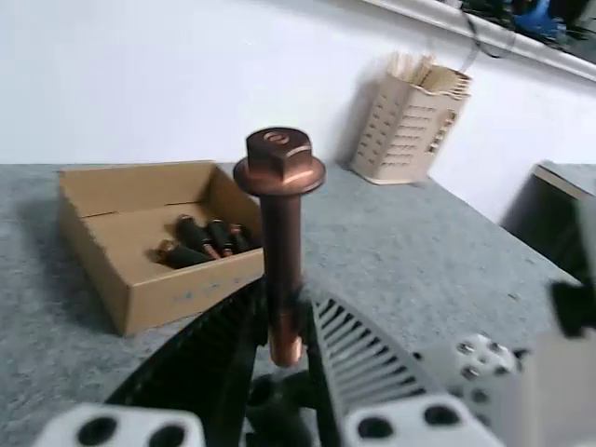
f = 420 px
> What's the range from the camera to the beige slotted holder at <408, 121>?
62.2 centimetres
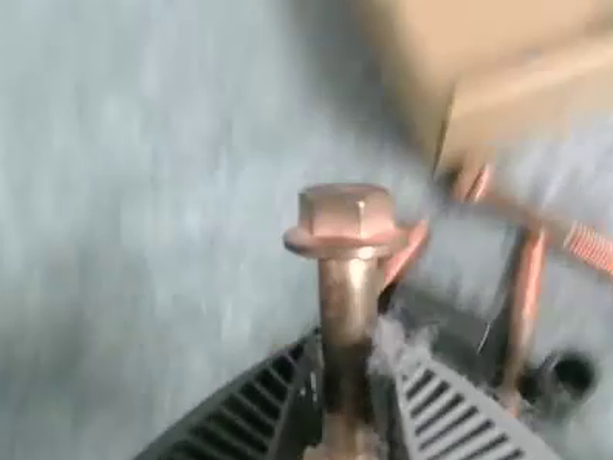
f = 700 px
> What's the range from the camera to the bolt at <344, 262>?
11.4 centimetres
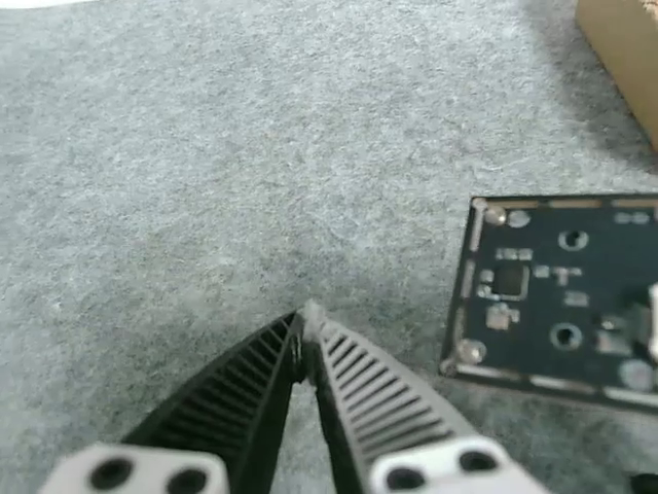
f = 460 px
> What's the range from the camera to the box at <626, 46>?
24.6 centimetres
